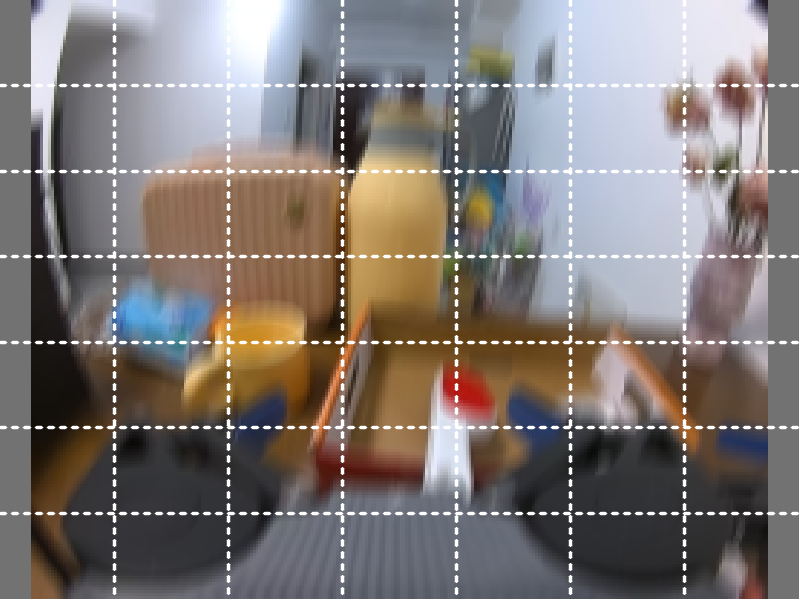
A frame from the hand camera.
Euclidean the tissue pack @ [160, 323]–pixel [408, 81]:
450.5 centimetres
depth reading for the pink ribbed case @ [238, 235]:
40.5 centimetres
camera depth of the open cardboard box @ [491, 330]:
40.8 centimetres
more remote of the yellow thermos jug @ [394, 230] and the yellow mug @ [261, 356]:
The yellow thermos jug
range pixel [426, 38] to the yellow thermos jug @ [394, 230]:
443.1 centimetres
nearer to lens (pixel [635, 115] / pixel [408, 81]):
Pixel [635, 115]
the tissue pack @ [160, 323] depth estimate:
34.1 centimetres
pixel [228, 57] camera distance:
193.2 centimetres
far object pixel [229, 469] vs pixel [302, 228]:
Pixel [302, 228]
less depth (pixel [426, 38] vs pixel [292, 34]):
Pixel [292, 34]
